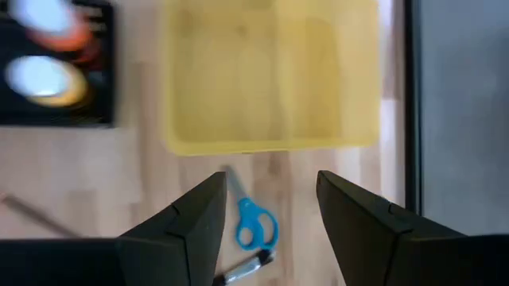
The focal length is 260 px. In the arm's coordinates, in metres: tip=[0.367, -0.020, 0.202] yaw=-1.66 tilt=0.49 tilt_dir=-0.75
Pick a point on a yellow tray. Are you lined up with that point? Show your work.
Yellow tray: at (273, 80)
Where the gripper would land: (207, 159)
Error right in the image: about 0.085 m
Error up in the image: about 0.103 m
Image right, in the arm's axes = (cos(yaw), sin(yaw)) = (cos(-1.66), sin(-1.66)) = (-0.089, -0.996)
Image up, in the arm's axes = (-sin(yaw), cos(yaw)) = (0.996, -0.089)
Move = error right * image right + error up * image up = 0.085 * (-0.089, -0.996) + 0.103 * (0.996, -0.089) = (0.095, -0.094) m
New position = tip + move = (0.367, -0.020) + (0.095, -0.094) = (0.462, -0.114) m
Length of the move = sqrt(0.095^2 + (-0.094)^2) = 0.134 m
Lined up (within 0.02 m)? 0.134 >= 0.02, so no
